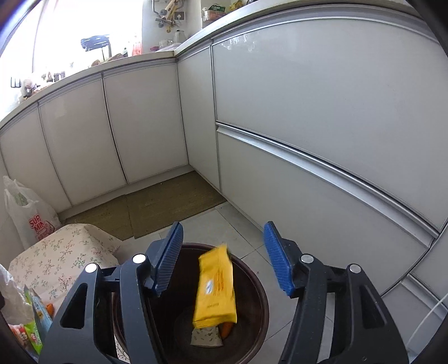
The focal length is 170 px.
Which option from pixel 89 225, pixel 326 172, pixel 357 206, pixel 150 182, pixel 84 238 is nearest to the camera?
pixel 357 206

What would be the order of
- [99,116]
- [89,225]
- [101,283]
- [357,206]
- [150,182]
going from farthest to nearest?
1. [150,182]
2. [99,116]
3. [89,225]
4. [357,206]
5. [101,283]

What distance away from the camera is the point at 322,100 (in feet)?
0.841

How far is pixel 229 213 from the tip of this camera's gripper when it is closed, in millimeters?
681

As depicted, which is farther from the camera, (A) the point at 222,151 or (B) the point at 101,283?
(A) the point at 222,151

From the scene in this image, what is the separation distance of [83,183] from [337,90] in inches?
44.29

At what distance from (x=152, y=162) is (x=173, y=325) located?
83.3 centimetres

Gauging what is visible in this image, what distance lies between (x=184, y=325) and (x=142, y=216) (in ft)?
1.893

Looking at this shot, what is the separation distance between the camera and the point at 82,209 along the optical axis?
789 mm

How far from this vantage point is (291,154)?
375mm

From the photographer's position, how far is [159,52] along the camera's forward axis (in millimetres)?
648

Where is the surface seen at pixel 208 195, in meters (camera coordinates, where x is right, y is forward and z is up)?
(-0.086, 0.933, -0.063)

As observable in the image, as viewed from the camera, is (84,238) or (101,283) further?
(84,238)

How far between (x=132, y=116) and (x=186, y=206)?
1.824ft

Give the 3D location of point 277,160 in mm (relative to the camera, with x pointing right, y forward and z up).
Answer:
(134, 418, 57)

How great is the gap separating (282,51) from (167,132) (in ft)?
2.536

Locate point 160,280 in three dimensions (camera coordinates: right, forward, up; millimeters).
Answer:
(-29, 66, -44)

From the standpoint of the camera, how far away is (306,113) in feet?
0.983

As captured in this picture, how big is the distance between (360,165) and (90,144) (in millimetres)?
1051

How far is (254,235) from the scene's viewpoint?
67.8 centimetres

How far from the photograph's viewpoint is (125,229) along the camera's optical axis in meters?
0.719

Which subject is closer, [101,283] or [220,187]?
[101,283]

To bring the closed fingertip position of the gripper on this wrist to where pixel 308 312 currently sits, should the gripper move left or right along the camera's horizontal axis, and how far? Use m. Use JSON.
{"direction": "right", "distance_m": 0.028}

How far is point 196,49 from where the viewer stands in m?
0.542

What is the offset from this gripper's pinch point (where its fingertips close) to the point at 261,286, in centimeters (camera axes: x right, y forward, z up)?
(5.6, 10.1, -12.4)

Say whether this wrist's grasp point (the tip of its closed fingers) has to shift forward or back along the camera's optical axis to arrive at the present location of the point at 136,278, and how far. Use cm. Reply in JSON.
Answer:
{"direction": "back", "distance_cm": 7.2}

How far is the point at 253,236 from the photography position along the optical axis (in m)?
0.670
